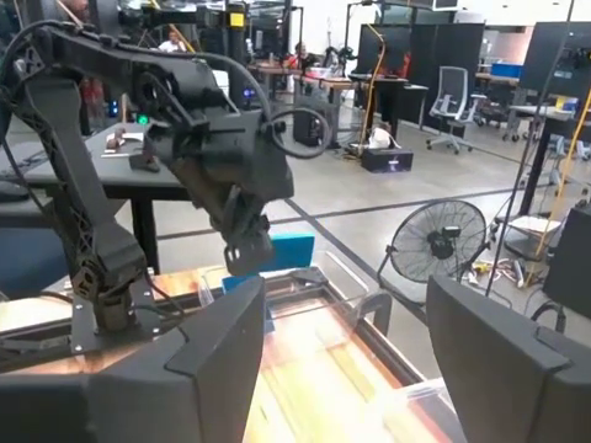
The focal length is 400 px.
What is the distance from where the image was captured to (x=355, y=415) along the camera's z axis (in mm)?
527

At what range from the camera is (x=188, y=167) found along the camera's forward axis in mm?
411

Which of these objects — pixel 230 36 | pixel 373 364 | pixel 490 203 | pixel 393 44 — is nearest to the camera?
pixel 373 364

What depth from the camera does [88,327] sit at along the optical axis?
62.3 centimetres

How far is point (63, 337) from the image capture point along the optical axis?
2.010ft

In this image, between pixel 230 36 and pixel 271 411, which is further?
pixel 230 36

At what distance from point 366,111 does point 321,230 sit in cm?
231.0

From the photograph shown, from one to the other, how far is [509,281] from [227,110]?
99.18 inches

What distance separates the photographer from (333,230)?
301.2 cm

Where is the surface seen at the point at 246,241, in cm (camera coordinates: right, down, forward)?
(-5.4, 2.3, 44.7)

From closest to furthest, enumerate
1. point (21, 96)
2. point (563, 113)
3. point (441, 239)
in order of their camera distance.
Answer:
point (21, 96), point (441, 239), point (563, 113)

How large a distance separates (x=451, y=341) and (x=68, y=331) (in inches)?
26.87

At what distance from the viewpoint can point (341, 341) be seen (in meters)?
0.659

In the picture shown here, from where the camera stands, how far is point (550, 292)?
2254 mm

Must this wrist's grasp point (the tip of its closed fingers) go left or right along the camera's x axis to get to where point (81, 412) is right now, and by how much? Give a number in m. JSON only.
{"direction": "left", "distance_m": 0.034}

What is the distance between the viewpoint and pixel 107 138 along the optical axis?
1150 millimetres

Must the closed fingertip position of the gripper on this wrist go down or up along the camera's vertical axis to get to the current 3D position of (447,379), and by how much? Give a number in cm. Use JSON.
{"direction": "down", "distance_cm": 1.8}

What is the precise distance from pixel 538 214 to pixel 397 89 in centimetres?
217.5

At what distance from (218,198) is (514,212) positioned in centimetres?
348.8

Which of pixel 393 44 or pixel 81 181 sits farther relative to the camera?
pixel 393 44

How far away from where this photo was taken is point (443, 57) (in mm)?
5410

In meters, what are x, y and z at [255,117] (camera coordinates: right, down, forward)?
(-0.037, -0.097, 0.376)

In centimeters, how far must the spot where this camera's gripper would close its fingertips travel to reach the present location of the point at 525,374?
5.0

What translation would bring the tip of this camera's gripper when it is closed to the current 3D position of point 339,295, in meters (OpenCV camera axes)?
(0.068, 0.122, 0.643)

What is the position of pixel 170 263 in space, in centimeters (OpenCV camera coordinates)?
(-76.1, 26.0, 246.7)

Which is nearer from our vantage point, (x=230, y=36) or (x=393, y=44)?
(x=230, y=36)

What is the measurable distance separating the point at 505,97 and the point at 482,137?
62.1cm
